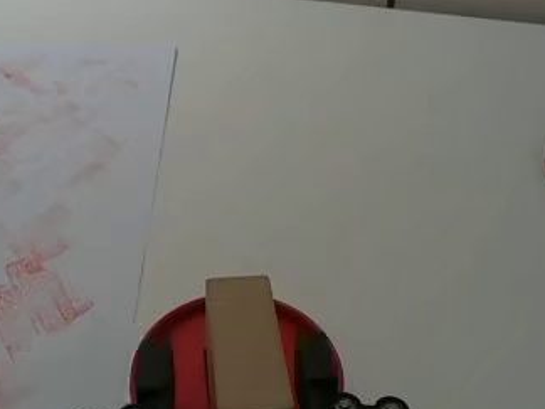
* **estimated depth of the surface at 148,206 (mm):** 269
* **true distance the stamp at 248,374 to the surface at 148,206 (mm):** 127
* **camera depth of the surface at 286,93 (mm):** 345
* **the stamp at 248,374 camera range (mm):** 157
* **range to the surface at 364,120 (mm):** 329
